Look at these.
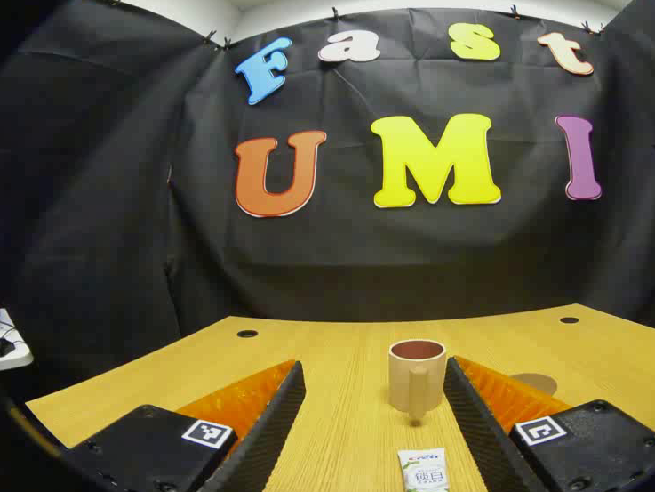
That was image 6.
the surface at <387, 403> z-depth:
31 cm
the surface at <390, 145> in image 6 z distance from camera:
68 cm
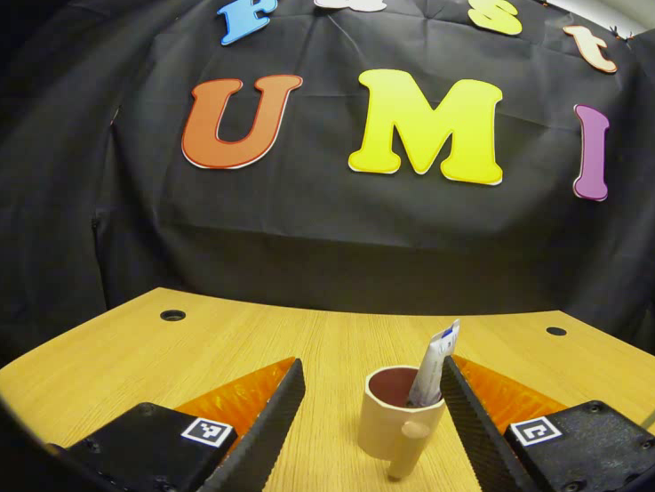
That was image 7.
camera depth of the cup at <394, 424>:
18 cm
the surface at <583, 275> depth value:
50 cm
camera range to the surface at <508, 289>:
55 cm
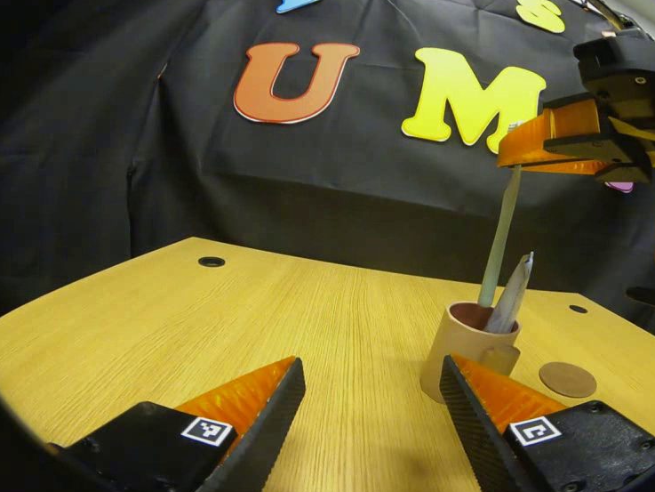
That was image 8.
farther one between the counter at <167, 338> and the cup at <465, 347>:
the counter
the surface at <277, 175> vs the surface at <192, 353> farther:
the surface at <277, 175>
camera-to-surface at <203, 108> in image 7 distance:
57 cm
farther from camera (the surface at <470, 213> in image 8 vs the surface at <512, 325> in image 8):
the surface at <470, 213> in image 8
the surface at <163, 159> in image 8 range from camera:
59 cm
